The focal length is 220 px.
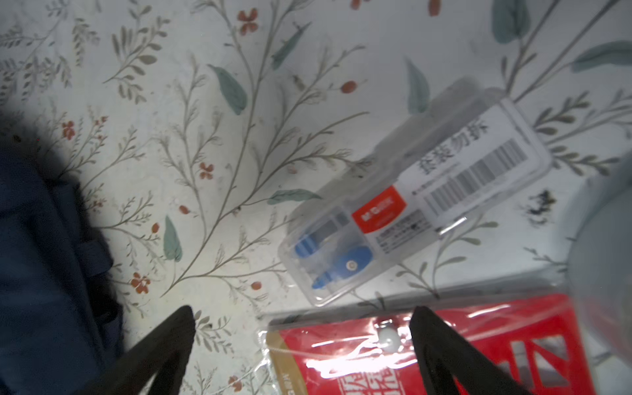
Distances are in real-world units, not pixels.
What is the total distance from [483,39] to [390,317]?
0.448ft

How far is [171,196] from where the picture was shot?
0.158 meters

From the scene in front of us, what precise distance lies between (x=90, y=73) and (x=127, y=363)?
0.627 feet

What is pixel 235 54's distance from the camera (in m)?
0.132

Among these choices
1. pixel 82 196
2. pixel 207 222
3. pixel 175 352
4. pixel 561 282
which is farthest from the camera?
pixel 82 196

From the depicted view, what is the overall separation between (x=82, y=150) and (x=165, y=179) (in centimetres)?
8.0

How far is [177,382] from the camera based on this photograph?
82 millimetres

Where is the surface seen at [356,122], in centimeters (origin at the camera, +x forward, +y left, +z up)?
(12.0, -2.8, 3.5)

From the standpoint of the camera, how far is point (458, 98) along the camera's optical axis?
107 millimetres

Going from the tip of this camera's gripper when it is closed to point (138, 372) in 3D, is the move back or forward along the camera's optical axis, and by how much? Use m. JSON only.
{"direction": "back", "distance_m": 0.031}

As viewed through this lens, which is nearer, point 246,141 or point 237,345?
point 246,141

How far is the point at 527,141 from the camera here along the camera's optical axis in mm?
90

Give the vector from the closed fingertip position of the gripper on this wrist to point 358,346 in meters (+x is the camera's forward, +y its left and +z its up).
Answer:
(0.035, -0.032, -0.034)

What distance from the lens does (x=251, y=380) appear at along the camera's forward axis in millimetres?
163

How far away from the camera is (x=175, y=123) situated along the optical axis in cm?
14.9

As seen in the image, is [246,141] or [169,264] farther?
[169,264]

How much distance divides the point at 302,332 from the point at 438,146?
0.412ft

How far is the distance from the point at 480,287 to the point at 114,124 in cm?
25.3

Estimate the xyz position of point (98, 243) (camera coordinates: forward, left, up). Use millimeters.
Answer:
(178, 165, -38)

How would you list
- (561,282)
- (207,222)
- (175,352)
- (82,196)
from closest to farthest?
1. (175,352)
2. (561,282)
3. (207,222)
4. (82,196)

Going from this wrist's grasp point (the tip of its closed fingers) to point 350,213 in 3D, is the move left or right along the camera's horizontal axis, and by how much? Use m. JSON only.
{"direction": "right", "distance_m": 0.024}

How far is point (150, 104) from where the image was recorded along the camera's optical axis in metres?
0.152

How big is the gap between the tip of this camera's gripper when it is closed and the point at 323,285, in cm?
3.6

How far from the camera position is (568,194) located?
102 millimetres

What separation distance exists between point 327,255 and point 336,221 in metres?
0.019

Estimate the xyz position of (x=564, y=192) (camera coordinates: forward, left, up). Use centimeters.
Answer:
(10.2, -11.9, 0.0)

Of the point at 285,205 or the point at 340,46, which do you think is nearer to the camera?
the point at 340,46
